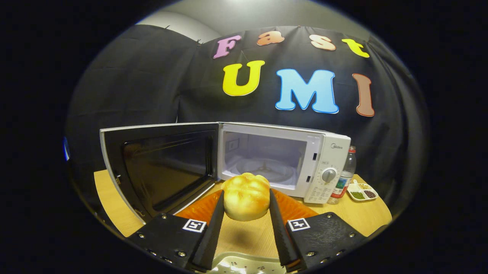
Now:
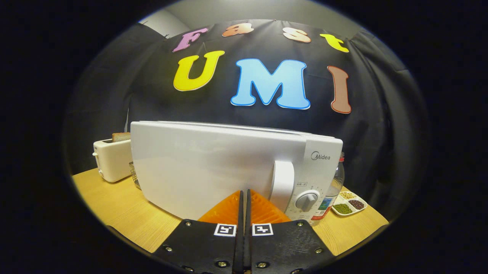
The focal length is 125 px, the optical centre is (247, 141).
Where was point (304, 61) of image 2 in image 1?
[332, 71]
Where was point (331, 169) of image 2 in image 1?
[344, 155]
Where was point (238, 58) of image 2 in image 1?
[277, 67]
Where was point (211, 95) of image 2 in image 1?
[259, 100]
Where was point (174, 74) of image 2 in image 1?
[221, 80]
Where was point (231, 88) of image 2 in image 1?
[275, 94]
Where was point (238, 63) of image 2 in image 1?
[278, 73]
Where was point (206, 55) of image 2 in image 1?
[248, 64]
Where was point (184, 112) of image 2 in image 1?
[236, 113]
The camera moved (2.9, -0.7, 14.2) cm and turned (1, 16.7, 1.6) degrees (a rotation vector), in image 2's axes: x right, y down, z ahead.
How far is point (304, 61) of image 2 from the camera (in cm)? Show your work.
Same point in image 1: (332, 71)
Lens distortion: too large to triangulate
Depth: about 44.6 cm
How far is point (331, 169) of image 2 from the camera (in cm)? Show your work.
Same point in image 1: (344, 155)
Lens distortion: too large to triangulate
Depth: about 14.3 cm
